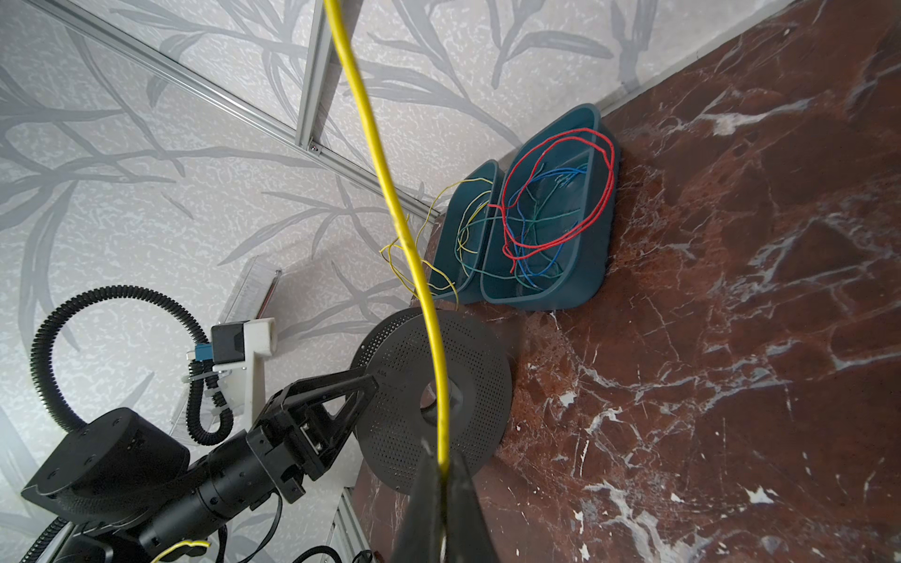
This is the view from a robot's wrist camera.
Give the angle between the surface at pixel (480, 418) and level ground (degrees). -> approximately 85°
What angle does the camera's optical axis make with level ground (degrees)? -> approximately 26°
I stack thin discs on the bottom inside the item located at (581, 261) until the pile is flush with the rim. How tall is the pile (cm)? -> approximately 6 cm
